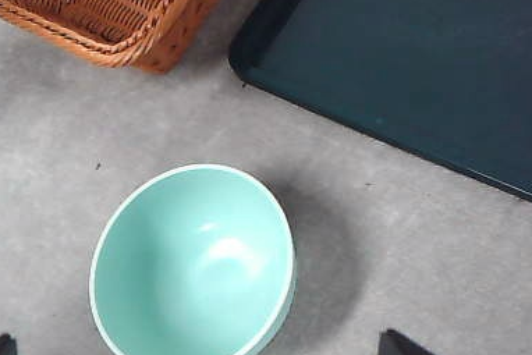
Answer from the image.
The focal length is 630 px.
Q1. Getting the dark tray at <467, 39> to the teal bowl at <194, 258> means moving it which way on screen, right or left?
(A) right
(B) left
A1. B

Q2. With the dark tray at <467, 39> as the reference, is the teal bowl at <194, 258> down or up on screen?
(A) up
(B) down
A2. B

